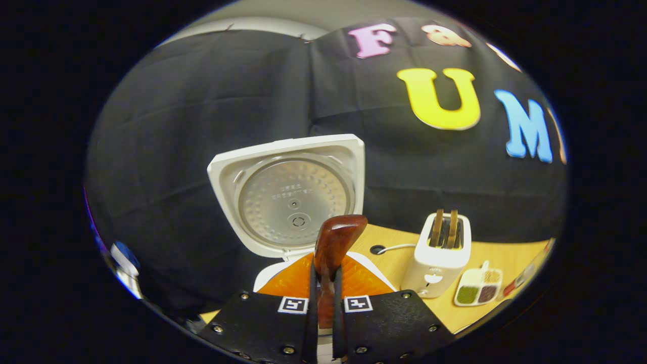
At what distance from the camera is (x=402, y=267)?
37.3cm

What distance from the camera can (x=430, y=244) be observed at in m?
0.26

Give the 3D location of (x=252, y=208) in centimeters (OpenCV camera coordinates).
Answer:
(-11.4, 4.1, 23.6)

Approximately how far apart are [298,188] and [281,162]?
53 mm

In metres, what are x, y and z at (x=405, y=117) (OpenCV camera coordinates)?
(0.342, -0.329, 0.574)

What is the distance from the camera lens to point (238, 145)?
2.499 feet

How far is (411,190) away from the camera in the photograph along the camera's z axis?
670 mm

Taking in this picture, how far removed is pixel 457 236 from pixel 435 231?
0.184 feet

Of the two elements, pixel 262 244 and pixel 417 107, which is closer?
pixel 262 244

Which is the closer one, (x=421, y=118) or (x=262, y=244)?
(x=262, y=244)

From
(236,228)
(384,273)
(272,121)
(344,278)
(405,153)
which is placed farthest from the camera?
(272,121)

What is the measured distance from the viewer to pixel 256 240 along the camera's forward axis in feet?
0.83

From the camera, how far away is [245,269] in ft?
2.46

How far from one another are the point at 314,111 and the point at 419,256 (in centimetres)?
96.3

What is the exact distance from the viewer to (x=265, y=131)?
840 millimetres

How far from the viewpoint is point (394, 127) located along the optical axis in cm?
62.2

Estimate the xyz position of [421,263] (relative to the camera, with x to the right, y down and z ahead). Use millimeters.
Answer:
(181, 165, 229)

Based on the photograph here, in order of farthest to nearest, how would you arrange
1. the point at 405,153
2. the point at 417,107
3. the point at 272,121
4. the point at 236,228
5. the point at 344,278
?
1. the point at 272,121
2. the point at 405,153
3. the point at 417,107
4. the point at 236,228
5. the point at 344,278

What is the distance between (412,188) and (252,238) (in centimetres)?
67.6

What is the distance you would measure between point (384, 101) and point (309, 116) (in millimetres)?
504

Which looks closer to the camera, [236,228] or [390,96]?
[236,228]

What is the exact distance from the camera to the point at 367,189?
2.647ft

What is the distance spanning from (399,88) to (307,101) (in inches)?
23.57
